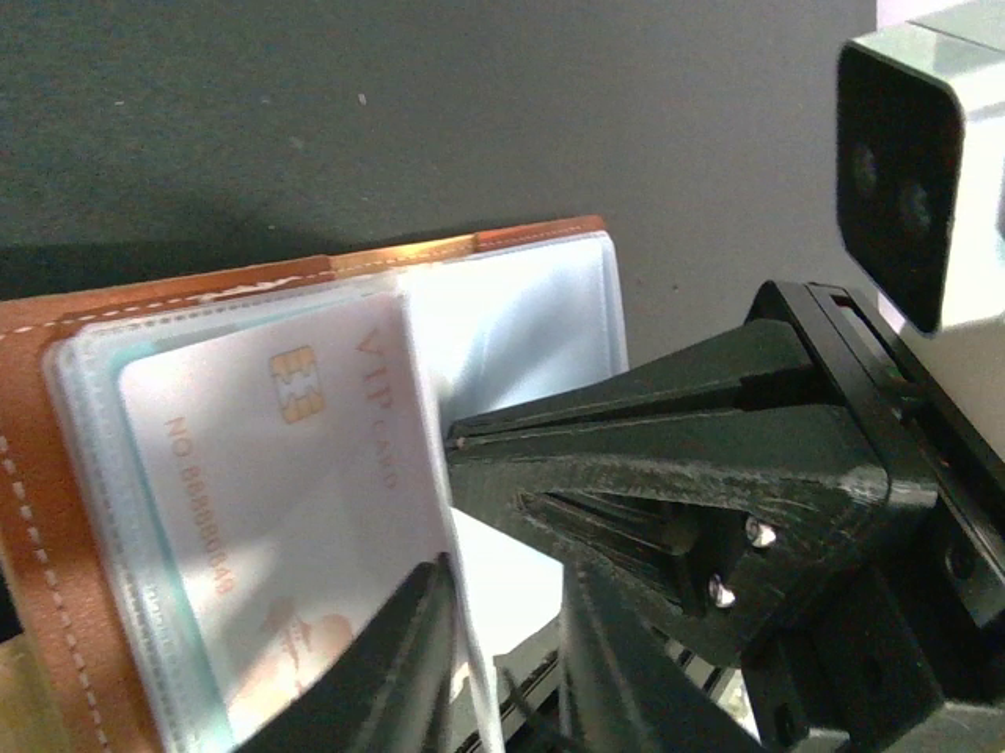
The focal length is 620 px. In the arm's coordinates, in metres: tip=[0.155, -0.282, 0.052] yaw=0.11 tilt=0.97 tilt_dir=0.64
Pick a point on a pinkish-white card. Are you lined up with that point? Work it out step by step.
Pinkish-white card: pixel (269, 502)
Going straight down, the gripper lands at: (371, 552)
Offset right in the picture ≈ -0.021 m
Offset up in the picture ≈ 0.013 m
Picture right, in the arm's axes = (cos(yaw), sin(yaw)) = (cos(0.11), sin(0.11)) = (0.994, 0.110)
Picture up, in the arm's axes = (-sin(yaw), cos(yaw)) = (-0.110, 0.994)
Move = offset right × picture right + offset up × picture up = -0.021 × (0.994, 0.110) + 0.013 × (-0.110, 0.994) = (-0.022, 0.011) m
Goal = tip + move = (0.155, -0.282) + (-0.022, 0.011) = (0.133, -0.271) m
Distance to move = √((-0.022)² + 0.011²) = 0.025 m
Lined up (within 0.02 m)? 0.025 ≥ 0.02, so no
